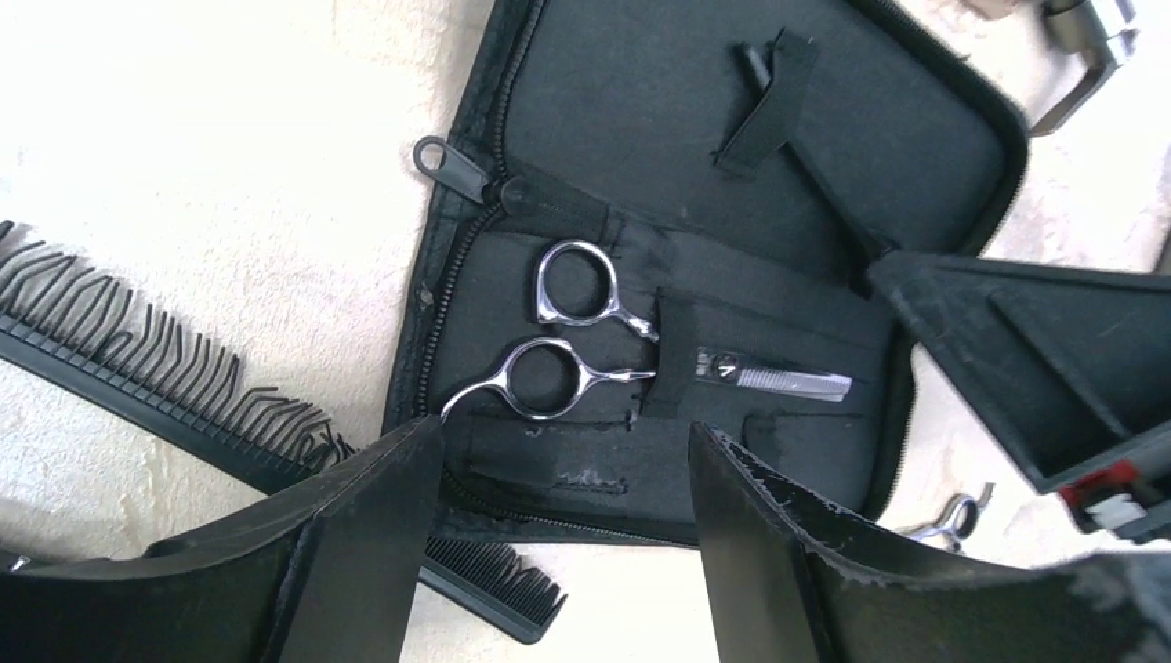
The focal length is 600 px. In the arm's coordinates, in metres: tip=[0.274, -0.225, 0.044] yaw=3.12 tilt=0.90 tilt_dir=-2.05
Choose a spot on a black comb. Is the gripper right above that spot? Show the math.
Black comb: pixel (145, 373)
Going straight down, the gripper lands at: (518, 414)
Gap right in the image ≈ -0.089 m
Gap up in the image ≈ 0.016 m
Image right, in the arm's axes = (cos(yaw), sin(yaw)) = (cos(3.12), sin(3.12)) = (-1.000, 0.022)
Image up, in the arm's axes = (-sin(yaw), cos(yaw)) = (-0.022, -1.000)
Move = gap right * image right + gap up * image up = -0.089 * (-1.000, 0.022) + 0.016 * (-0.022, -1.000) = (0.089, -0.018) m
Goal = tip + move = (0.274, -0.225) + (0.089, -0.018) = (0.363, -0.243) m
Distance to move = sqrt(0.089^2 + (-0.018)^2) = 0.091 m
Lined up (within 0.02 m)? 0.091 >= 0.02, so no
